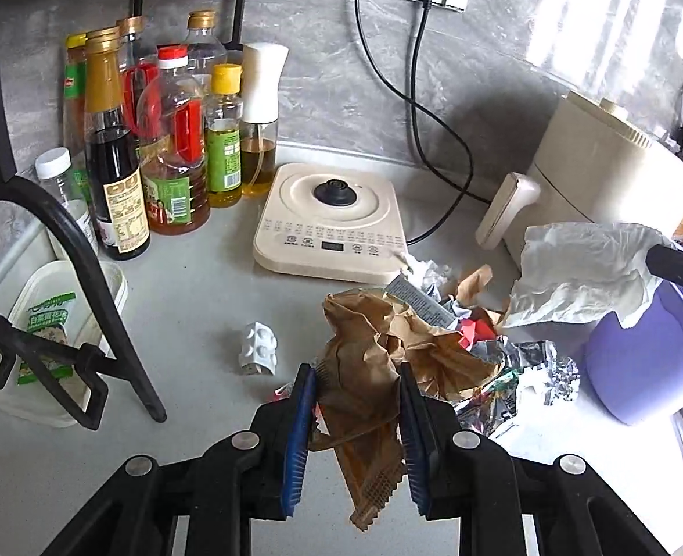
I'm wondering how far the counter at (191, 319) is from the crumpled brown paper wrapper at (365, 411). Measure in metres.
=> roughly 0.258 m
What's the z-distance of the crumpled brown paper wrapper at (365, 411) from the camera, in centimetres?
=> roughly 10.7 cm
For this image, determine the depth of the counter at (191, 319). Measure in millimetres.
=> roughly 317 mm
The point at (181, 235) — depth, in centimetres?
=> roughly 39.9 cm
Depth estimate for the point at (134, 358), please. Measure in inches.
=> roughly 7.2 in
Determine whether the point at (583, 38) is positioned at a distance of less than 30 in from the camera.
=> yes
